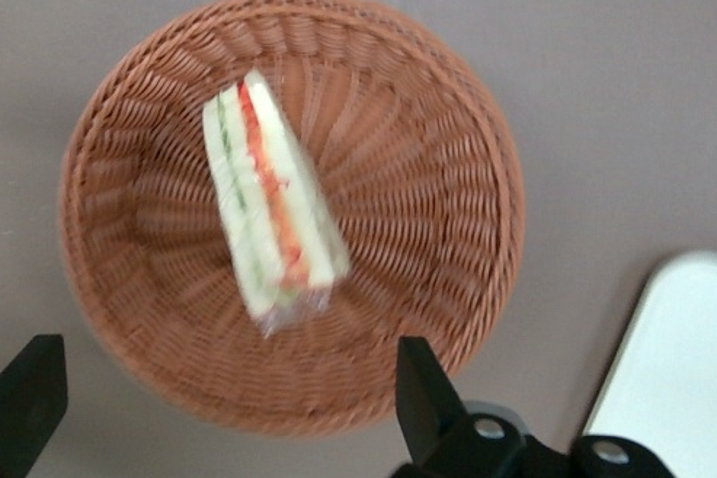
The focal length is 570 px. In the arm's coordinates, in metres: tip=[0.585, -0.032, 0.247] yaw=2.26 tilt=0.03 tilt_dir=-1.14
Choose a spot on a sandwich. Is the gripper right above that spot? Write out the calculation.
Sandwich: pixel (269, 208)
Spot straight below the gripper: (260, 220)
Gap right in the image ≈ 0.004 m
Gap up in the image ≈ 0.005 m
Image right, in the arm's axes = (cos(yaw), sin(yaw)) = (cos(2.26), sin(2.26)) = (-0.636, 0.772)
Image up, in the arm's axes = (-sin(yaw), cos(yaw)) = (-0.772, -0.636)
Move = gap right · image right + gap up · image up = 0.004 · (-0.636, 0.772) + 0.005 · (-0.772, -0.636) = (-0.006, 0.000) m
Target = tip + move = (0.585, -0.032) + (-0.006, 0.000) = (0.579, -0.032) m
Distance to move = √((-0.006)² + 0.000²) = 0.006 m
Lined up (within 0.02 m)? 0.006 < 0.02, so yes
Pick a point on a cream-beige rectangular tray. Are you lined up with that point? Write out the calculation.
Cream-beige rectangular tray: pixel (681, 377)
Spot straight below the gripper: (260, 220)
Gap right in the image ≈ 0.312 m
Gap up in the image ≈ -0.154 m
Image right, in the arm's axes = (cos(yaw), sin(yaw)) = (cos(2.26), sin(2.26)) = (-0.636, 0.772)
Image up, in the arm's axes = (-sin(yaw), cos(yaw)) = (-0.772, -0.636)
Move = gap right · image right + gap up · image up = 0.312 · (-0.636, 0.772) + (-0.154) · (-0.772, -0.636) = (-0.080, 0.339) m
Target = tip + move = (0.585, -0.032) + (-0.080, 0.339) = (0.505, 0.307) m
Distance to move = √((-0.080)² + 0.339²) = 0.348 m
Lined up (within 0.02 m)? 0.348 ≥ 0.02, so no
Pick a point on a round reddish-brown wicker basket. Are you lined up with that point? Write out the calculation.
Round reddish-brown wicker basket: pixel (419, 246)
Spot straight below the gripper: (260, 220)
Gap right in the image ≈ 0.107 m
Gap up in the image ≈ -0.044 m
Image right, in the arm's axes = (cos(yaw), sin(yaw)) = (cos(2.26), sin(2.26)) = (-0.636, 0.772)
Image up, in the arm's axes = (-sin(yaw), cos(yaw)) = (-0.772, -0.636)
Move = gap right · image right + gap up · image up = 0.107 · (-0.636, 0.772) + (-0.044) · (-0.772, -0.636) = (-0.034, 0.111) m
Target = tip + move = (0.585, -0.032) + (-0.034, 0.111) = (0.551, 0.079) m
Distance to move = √((-0.034)² + 0.111²) = 0.116 m
Lined up (within 0.02 m)? 0.116 ≥ 0.02, so no
